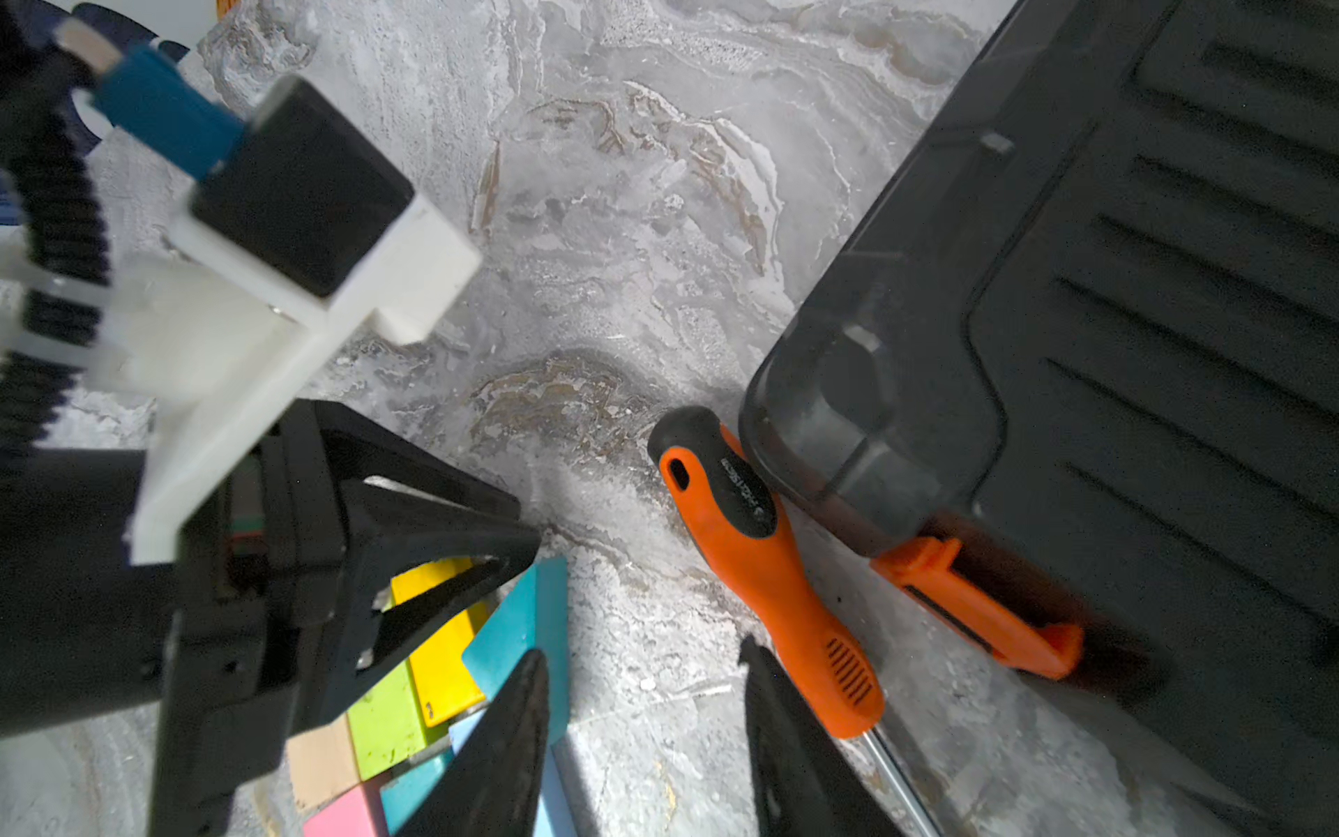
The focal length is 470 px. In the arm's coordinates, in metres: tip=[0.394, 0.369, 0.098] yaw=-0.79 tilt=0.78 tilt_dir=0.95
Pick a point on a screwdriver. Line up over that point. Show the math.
Screwdriver: at (727, 503)
Where the gripper would land: (690, 625)
Offset right in the picture: about 0.017 m
Offset up in the picture: about 0.038 m
Picture right, in the arm's axes = (cos(yaw), sin(yaw)) = (cos(-0.79), sin(-0.79)) = (0.704, -0.710)
Picture up, in the arm's axes = (-sin(yaw), cos(yaw)) = (0.710, 0.704)
Move = offset right * picture right + offset up * picture up = 0.017 * (0.704, -0.710) + 0.038 * (0.710, 0.704) = (0.039, 0.015) m
Goal = tip + move = (0.394, 0.369) + (0.039, 0.015) = (0.433, 0.384) m
Distance to move = sqrt(0.039^2 + 0.015^2) = 0.042 m
Lined up already (within 0.02 m)? 0.042 >= 0.02, so no
